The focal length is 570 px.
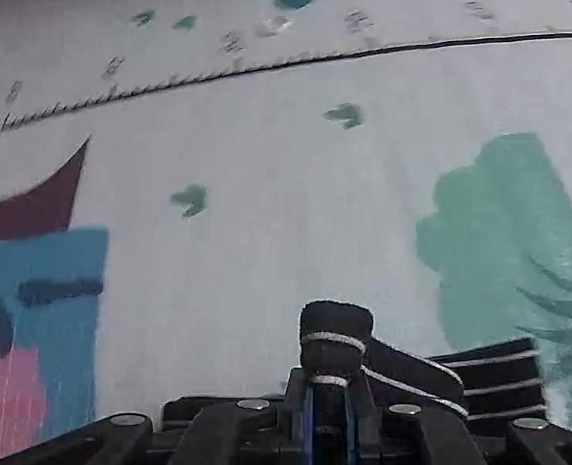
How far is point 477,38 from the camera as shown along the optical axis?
407 millimetres

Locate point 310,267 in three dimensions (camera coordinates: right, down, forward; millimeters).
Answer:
(13, 18, 298)

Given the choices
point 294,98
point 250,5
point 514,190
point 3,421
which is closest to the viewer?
point 3,421

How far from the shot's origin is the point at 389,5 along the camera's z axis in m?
0.451

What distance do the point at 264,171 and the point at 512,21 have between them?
0.245m

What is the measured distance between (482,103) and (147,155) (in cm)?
22.4

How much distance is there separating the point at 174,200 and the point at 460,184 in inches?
6.63

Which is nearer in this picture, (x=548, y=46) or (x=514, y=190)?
(x=514, y=190)

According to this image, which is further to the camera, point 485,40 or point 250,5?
point 250,5

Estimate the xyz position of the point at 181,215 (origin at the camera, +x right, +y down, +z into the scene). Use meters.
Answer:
(-0.061, -0.010, 0.334)

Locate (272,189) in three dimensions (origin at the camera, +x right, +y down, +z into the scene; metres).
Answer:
(-0.008, -0.025, 0.337)

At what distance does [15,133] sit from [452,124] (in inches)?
12.98

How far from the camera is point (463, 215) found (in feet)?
0.996

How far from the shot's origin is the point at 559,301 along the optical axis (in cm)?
26.2

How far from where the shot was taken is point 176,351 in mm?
279

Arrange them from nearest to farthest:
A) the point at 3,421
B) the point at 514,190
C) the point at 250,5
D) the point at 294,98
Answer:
the point at 3,421
the point at 514,190
the point at 294,98
the point at 250,5

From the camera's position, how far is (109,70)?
0.449 meters

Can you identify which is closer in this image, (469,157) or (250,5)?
(469,157)

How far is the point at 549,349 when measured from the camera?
0.247 m

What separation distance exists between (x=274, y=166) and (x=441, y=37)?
0.579ft

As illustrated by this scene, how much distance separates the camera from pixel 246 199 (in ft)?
1.098

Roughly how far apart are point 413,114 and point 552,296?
0.153m

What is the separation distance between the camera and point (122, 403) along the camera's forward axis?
0.867 ft
